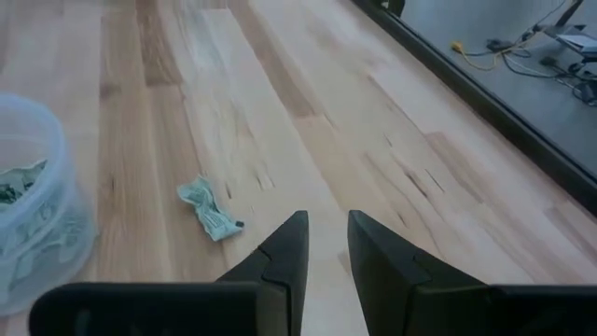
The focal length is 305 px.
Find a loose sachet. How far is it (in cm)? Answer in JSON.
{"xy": [210, 210], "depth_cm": 22.3}
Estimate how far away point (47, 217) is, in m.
0.14
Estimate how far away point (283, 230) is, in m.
0.09
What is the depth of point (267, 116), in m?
0.31
